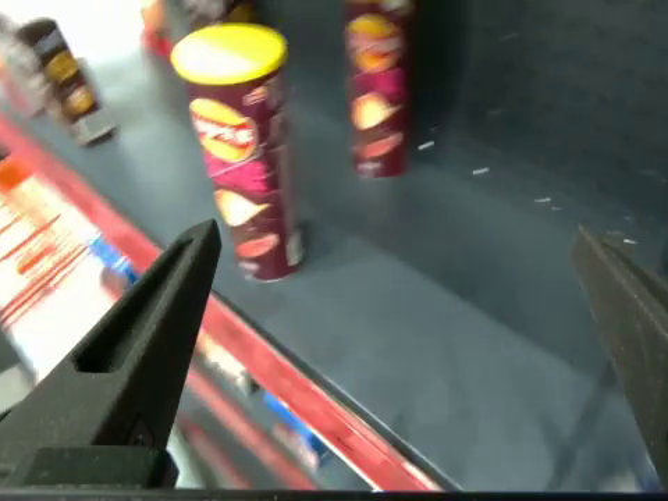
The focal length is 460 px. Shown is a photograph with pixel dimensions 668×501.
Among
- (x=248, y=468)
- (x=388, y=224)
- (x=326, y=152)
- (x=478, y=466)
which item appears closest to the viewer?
(x=478, y=466)

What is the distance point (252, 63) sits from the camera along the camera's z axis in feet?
0.93

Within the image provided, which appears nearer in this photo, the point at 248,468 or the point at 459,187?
the point at 459,187

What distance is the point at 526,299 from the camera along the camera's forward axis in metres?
0.40

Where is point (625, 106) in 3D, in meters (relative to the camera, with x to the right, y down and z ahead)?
(0.266, -0.132, 0.393)

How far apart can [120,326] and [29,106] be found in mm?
714

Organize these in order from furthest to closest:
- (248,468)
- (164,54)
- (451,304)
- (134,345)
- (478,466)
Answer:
(248,468), (164,54), (451,304), (478,466), (134,345)

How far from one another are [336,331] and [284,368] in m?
0.05

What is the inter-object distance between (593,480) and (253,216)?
312 millimetres

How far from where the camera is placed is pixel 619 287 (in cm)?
9.5

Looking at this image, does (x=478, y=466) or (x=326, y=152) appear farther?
(x=326, y=152)

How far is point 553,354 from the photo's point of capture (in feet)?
1.18

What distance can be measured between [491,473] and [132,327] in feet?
0.98

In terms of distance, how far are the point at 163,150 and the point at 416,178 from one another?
0.31 meters

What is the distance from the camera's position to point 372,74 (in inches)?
17.52

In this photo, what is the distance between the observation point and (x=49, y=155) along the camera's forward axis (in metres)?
0.58

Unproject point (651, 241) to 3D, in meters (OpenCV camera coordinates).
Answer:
(0.314, -0.009, 0.425)

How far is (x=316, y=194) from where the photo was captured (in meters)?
0.50

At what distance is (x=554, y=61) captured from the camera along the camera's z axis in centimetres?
41.4

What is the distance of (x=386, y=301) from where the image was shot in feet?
1.33

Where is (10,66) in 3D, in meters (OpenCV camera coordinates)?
(-0.408, -0.233, 0.599)

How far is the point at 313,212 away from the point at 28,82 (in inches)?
16.09

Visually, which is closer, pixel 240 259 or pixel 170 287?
pixel 170 287
